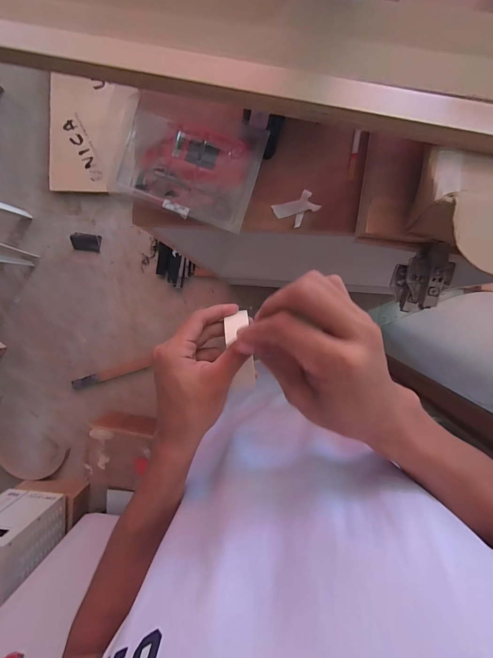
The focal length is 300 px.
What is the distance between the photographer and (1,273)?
146.0cm

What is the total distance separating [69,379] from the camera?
1.494 m

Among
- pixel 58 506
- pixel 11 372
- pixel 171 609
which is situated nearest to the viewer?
pixel 171 609

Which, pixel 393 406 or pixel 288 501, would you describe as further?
pixel 288 501

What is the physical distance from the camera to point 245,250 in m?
1.083

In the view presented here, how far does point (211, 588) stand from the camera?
19.2 centimetres

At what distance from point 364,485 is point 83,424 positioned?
1585 mm

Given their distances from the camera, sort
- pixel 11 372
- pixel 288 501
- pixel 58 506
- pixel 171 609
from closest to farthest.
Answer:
pixel 171 609 < pixel 288 501 < pixel 58 506 < pixel 11 372

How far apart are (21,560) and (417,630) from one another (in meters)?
1.554

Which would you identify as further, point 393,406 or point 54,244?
point 54,244

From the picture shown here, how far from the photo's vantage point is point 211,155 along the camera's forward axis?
1.256 feet

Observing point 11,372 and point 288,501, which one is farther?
point 11,372

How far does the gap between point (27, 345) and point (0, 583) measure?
3.112 feet

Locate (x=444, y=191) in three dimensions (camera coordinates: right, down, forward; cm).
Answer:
(18.8, -13.1, 28.7)

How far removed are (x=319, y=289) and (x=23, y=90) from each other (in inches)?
79.12

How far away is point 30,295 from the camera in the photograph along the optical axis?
147.8cm

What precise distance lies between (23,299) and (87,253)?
403mm

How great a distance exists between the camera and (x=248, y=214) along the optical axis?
0.420 m

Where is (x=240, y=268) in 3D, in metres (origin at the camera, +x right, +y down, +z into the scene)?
(-0.023, -0.221, 1.096)

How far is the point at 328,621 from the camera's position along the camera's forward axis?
0.159 m

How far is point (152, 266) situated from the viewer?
55.99 inches

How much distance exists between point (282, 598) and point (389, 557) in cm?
6.9

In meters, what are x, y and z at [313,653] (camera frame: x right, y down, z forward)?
(0.033, 0.160, 0.149)
